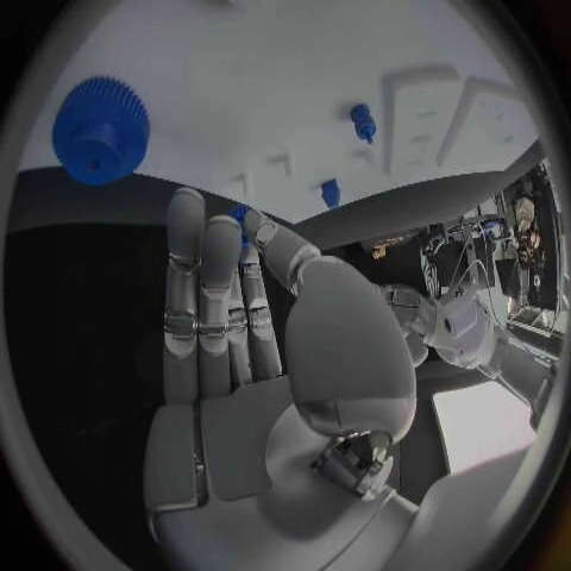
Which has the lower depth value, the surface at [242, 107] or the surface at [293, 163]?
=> Pretty sure it's the surface at [242, 107].
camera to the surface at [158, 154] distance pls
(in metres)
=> The camera is 0.077 m from the surface at [158, 154].
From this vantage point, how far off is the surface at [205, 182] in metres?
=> Looks like 0.124 m.
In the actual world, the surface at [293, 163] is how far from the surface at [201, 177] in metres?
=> Straight line: 0.081 m.
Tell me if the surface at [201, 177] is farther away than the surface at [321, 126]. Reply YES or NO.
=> YES
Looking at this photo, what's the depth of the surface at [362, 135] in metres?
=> Roughly 0.078 m.
